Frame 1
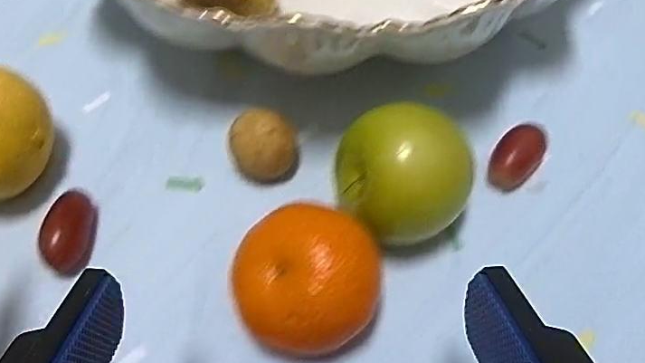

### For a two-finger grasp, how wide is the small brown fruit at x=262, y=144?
2.6 cm

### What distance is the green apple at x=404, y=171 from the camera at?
16.8 cm

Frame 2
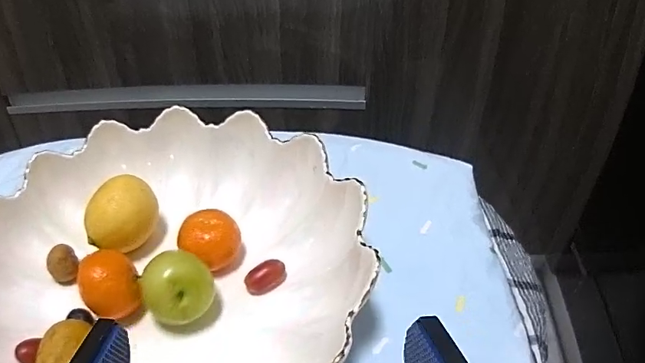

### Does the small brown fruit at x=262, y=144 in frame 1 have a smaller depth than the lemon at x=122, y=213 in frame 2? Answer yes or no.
yes

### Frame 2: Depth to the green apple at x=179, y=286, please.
28.3 cm

